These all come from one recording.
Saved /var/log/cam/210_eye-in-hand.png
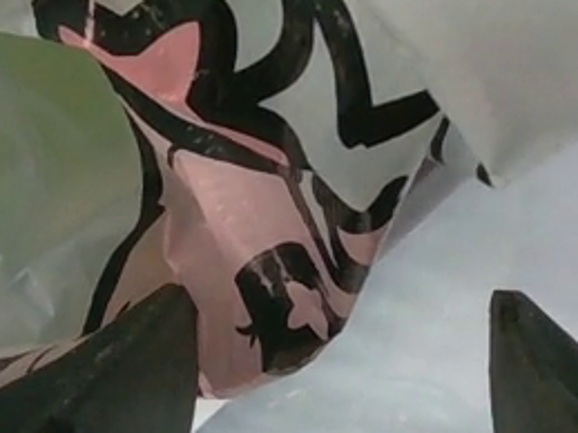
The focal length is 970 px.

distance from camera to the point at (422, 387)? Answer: 0.288 m.
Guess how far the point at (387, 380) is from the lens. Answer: 0.289 m.
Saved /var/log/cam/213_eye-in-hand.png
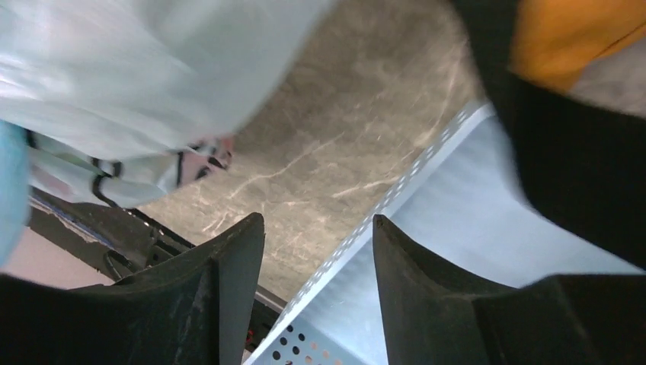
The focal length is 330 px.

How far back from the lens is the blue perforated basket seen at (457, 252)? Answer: 0.274 m.
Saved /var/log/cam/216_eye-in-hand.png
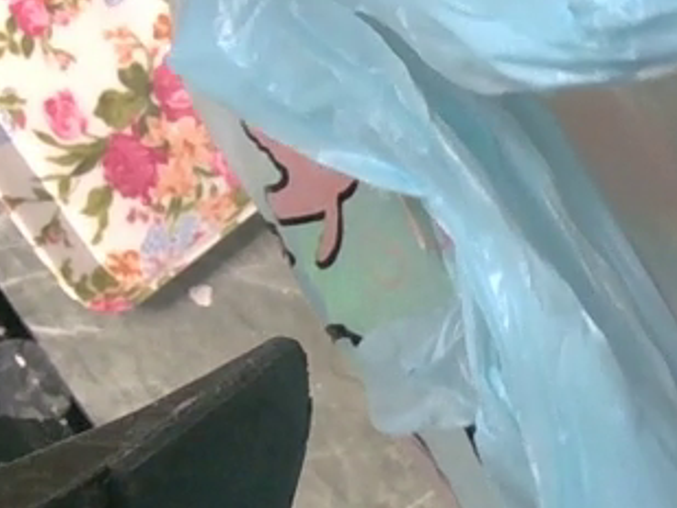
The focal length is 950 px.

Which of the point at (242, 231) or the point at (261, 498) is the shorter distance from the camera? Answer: The point at (261, 498).
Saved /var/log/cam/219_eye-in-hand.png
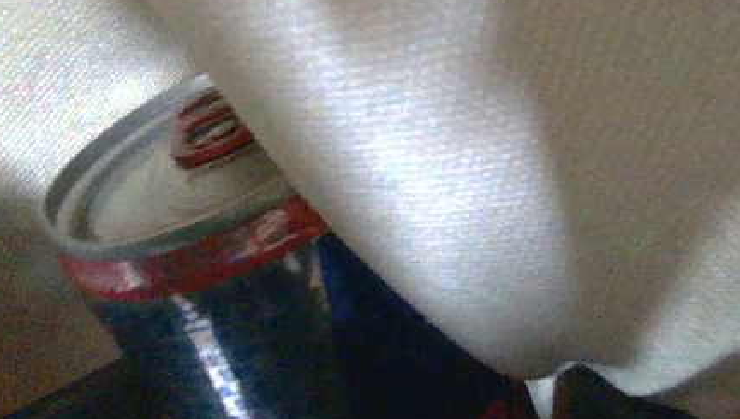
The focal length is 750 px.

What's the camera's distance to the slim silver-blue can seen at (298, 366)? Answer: 0.095 m.
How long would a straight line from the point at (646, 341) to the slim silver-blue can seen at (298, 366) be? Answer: 0.049 m.
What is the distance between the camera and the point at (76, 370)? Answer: 0.137 m.
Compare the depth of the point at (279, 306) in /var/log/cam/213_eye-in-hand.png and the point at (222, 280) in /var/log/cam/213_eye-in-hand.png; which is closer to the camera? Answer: The point at (222, 280) in /var/log/cam/213_eye-in-hand.png.
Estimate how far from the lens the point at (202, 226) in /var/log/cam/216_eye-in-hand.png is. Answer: 0.392 m.
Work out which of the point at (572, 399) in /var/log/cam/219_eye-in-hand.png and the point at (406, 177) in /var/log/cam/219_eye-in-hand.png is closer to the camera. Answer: The point at (406, 177) in /var/log/cam/219_eye-in-hand.png.
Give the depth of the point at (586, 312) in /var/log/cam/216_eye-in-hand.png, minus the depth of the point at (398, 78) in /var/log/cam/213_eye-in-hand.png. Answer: -0.085 m.
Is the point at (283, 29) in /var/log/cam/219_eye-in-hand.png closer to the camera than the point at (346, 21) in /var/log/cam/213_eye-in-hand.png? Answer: Yes.
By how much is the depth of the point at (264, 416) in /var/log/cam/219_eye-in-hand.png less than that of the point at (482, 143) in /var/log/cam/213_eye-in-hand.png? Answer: 0.138 m.
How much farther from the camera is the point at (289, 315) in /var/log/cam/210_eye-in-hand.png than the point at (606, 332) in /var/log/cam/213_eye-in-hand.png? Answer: 0.129 m.
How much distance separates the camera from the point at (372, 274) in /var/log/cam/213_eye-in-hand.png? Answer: 0.305 m.
